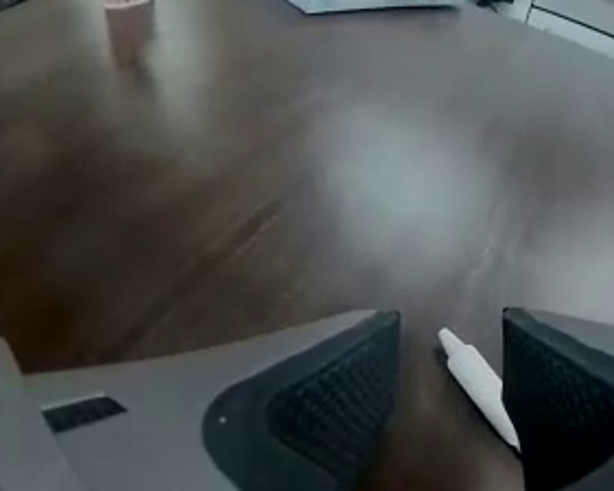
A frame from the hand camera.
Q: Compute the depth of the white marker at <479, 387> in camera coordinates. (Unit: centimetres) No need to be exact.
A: Approximately 12 centimetres
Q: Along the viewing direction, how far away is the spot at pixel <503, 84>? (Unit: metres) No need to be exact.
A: Approximately 0.28 metres
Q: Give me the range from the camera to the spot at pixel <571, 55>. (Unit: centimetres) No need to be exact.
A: Approximately 34 centimetres
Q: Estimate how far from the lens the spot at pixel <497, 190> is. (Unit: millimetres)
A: Approximately 189 millimetres
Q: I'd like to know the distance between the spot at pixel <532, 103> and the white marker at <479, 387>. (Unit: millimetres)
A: Approximately 285 millimetres
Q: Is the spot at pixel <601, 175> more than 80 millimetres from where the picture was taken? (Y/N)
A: Y
